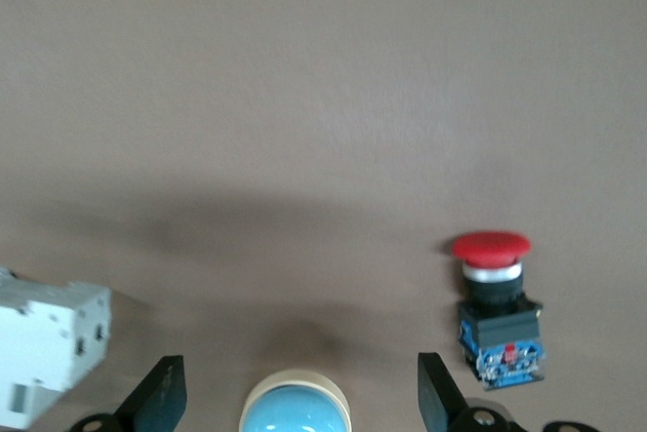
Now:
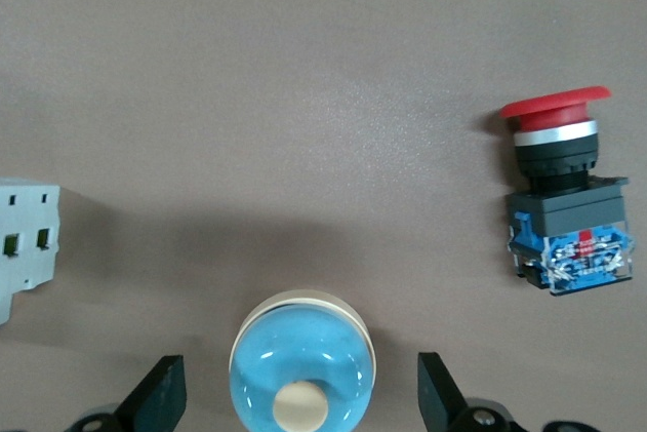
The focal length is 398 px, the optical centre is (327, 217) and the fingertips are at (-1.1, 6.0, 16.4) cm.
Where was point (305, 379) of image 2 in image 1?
out of view
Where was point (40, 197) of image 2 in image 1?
[97, 302]
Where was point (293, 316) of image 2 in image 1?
[290, 398]
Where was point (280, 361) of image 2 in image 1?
out of view
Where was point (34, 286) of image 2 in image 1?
[91, 367]
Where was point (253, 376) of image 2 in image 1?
out of view
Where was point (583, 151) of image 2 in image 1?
[510, 287]
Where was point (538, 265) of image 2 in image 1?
[475, 366]
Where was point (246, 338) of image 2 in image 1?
[254, 411]
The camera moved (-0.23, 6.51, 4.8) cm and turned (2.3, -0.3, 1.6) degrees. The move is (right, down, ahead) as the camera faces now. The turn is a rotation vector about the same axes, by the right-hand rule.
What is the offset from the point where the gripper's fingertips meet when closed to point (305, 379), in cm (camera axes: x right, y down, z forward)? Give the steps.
In image 1: out of view, so can't triangulate
Estimated depth ≈ 14.4 cm
Right of the camera = (x - centre x) × depth / focal length = (305 - 327) × 14.4 / 398 = -0.8 cm
Down from the camera = (y - centre y) × depth / focal length = (379 - 217) × 14.4 / 398 = 5.9 cm
Offset = (right, down, depth) - fingertips = (-0.8, 5.9, 14.4) - (-1.1, 6.0, 16.4) = (0.3, -0.1, -2.0) cm
Between the fingers? yes
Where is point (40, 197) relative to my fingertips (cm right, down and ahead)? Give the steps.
In image 1: (97, 302)
Lens distortion: small
Without the rotation = (97, 302) rotated by (-2.3, 0.3, -1.6) degrees = (100, 325)
Parallax in y = 325 - 197 = 128 px
Pixels from centre = 325 - 217 = 108 px
Depth = (focal length × move down - pixels from centre × move ahead) / parallax = (398 × 6.51 - 108 × 4.8) / 128 = (2590.98 - 518.4) / 128 = 2072.58 / 128 = 16.2 cm
Right of the camera = (x - centre x) × depth / focal length = (40 - 327) × 16.2 / 398 = -11.7 cm
Down from the camera = (y - centre y) × depth / focal length = (197 - 217) × 16.2 / 398 = -0.8 cm
Offset = (right, down, depth) - fingertips = (-11.7, -0.8, 16.2) - (-1.1, 6.0, 16.4) = (-10.6, -6.8, -0.2) cm
Between the fingers? no
